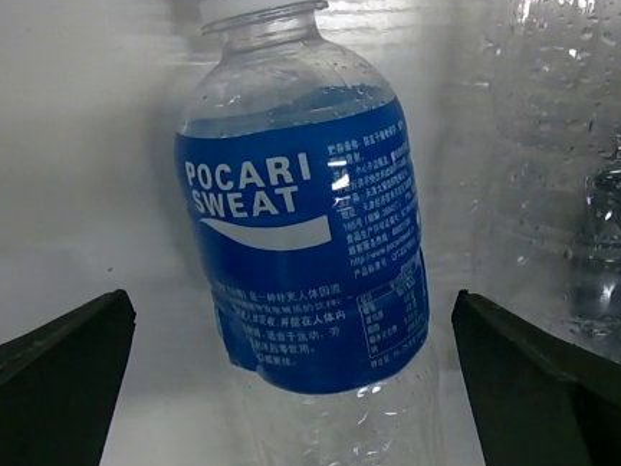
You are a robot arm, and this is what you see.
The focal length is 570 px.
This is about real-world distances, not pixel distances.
How far is the point at (5, 91) away from the point at (138, 312)? Answer: 0.077 m
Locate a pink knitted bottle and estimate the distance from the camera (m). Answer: I don't see the pink knitted bottle anywhere in the frame.
What depth does the camera see the point at (595, 35) at? Answer: 0.202 m
Locate the blue-labelled bottle with one point. Answer: (311, 262)
